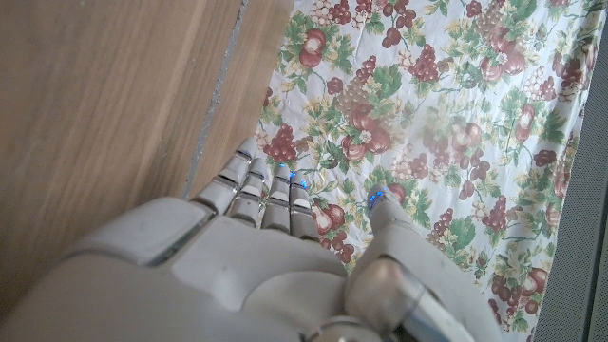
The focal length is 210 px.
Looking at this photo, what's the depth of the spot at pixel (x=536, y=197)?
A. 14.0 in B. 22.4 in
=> B. 22.4 in
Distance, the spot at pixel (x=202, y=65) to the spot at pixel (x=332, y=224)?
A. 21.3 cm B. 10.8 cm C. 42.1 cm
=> C. 42.1 cm
